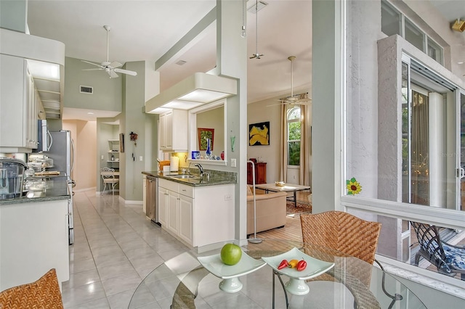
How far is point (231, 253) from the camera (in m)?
1.265
